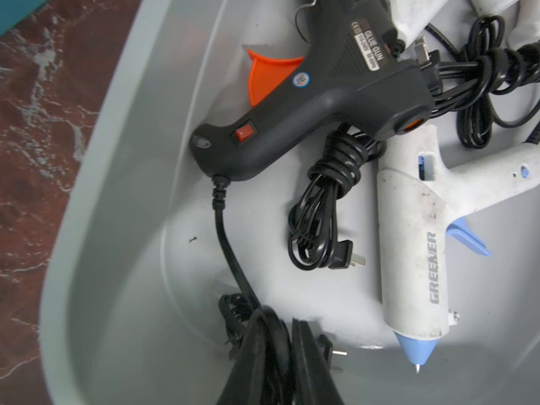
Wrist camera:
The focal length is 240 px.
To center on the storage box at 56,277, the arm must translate left.
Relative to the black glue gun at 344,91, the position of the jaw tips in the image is lower.
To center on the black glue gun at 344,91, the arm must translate right.
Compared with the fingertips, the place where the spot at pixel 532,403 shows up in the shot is lower.
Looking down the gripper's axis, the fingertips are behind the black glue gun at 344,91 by 8.7 centimetres.
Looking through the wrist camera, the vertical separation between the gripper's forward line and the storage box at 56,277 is 2.4 centimetres up.
